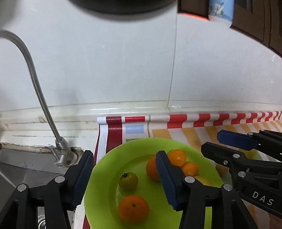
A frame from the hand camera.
(1) What's the camera depth reading for the curved faucet at (38, 91)? Answer in a sentence.
Solution: In this image, the depth of the curved faucet at (38, 91) is roughly 14.5 centimeters.
(2) Which is nearer to the camera, would you say: the spot at (182, 125) or the spot at (84, 43)? Answer in a sentence.
Solution: Depth-wise, of the spot at (182, 125) and the spot at (84, 43), the nearer is the spot at (84, 43).
(3) What depth does the camera see the spot at (206, 212) at? Answer in a sentence.
Solution: Judging by eye, the spot at (206, 212) is 14.9 centimeters from the camera.
(4) quick q: the spot at (94, 5) farther from cam than the spot at (149, 113)? (yes/no)
Solution: No
